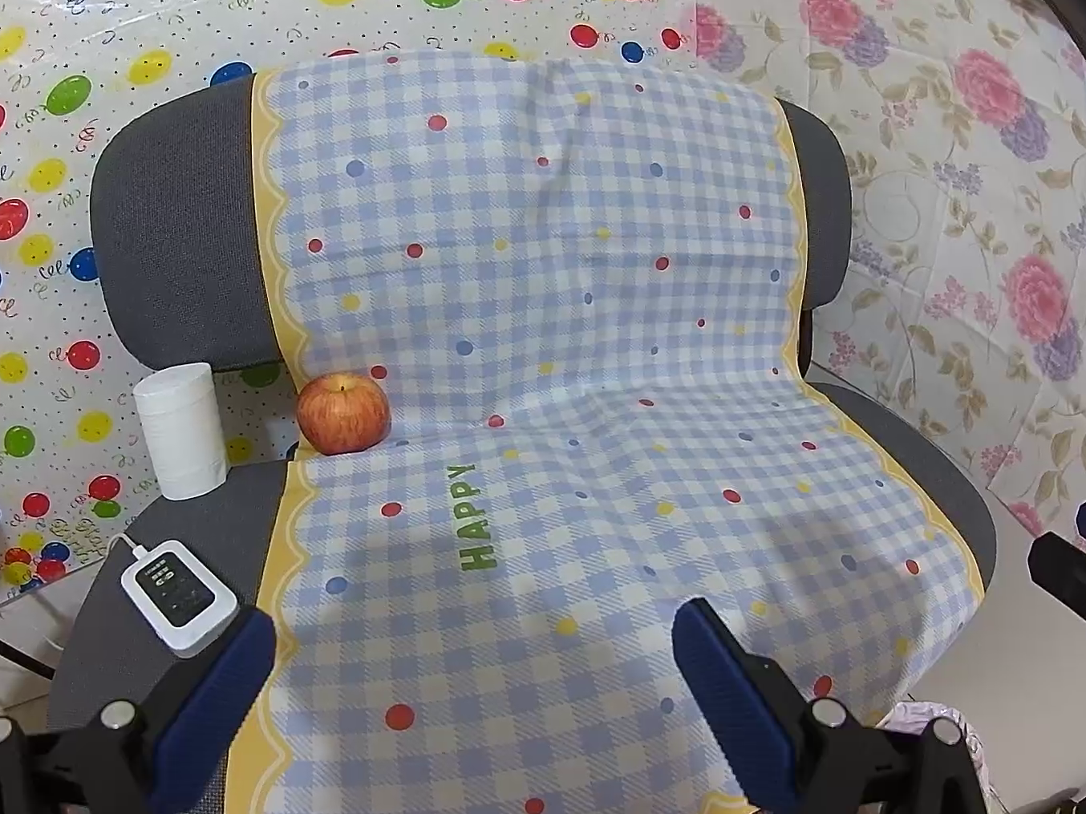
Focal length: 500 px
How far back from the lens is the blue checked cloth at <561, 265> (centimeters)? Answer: 41.7 centimeters.
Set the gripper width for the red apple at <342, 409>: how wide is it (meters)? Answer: 0.082 meters.
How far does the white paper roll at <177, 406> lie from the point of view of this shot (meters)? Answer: 0.350 meters.
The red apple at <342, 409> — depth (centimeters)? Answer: 40.4 centimeters.
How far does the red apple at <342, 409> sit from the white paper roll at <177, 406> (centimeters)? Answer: 14.2 centimeters.
